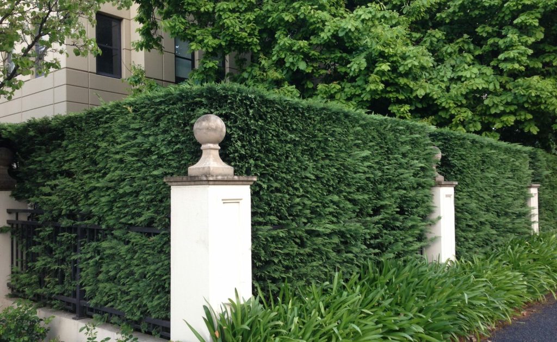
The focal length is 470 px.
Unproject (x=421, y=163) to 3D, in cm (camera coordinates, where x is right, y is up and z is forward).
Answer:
(194, 10, 637)

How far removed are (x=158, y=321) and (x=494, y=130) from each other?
9.52 metres

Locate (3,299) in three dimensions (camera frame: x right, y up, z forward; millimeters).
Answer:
(-3472, -1621, 5918)

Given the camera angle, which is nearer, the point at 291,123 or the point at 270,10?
the point at 291,123

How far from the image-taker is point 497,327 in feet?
18.8

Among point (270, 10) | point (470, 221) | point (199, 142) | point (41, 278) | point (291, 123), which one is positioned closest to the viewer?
point (199, 142)

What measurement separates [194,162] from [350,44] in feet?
18.8

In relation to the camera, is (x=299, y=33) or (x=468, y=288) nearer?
(x=468, y=288)

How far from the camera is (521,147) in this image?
32.0 ft

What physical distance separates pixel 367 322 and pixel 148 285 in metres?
2.01

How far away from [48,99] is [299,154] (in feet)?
31.6

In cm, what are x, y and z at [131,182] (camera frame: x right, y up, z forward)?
(-141, -11, 449)

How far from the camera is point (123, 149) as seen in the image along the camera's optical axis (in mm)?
4609

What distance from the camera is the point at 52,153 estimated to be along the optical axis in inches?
218

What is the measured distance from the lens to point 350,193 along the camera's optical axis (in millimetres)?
5297

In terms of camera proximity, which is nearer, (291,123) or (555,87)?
(291,123)

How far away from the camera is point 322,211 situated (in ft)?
16.1

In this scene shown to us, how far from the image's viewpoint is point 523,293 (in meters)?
6.66

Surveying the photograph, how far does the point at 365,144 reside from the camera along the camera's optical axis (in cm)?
559

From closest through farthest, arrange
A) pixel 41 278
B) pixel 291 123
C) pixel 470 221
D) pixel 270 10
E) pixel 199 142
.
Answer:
pixel 199 142, pixel 291 123, pixel 41 278, pixel 470 221, pixel 270 10

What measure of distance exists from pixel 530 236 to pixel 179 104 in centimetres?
816

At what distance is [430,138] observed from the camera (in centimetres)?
720

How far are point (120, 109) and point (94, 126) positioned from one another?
515 millimetres
